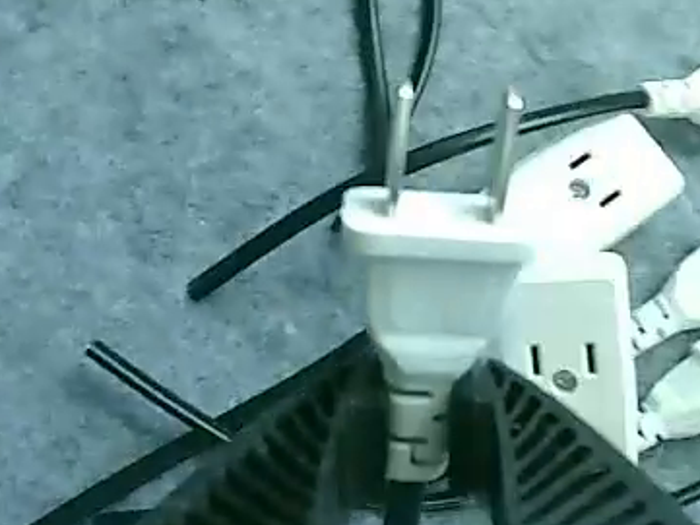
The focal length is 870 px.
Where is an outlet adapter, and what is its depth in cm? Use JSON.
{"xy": [569, 324], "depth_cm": 19.2}
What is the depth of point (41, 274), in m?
0.210
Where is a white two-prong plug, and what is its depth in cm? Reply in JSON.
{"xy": [445, 258], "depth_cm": 11.3}
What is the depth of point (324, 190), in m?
0.227
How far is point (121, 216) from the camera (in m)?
0.217
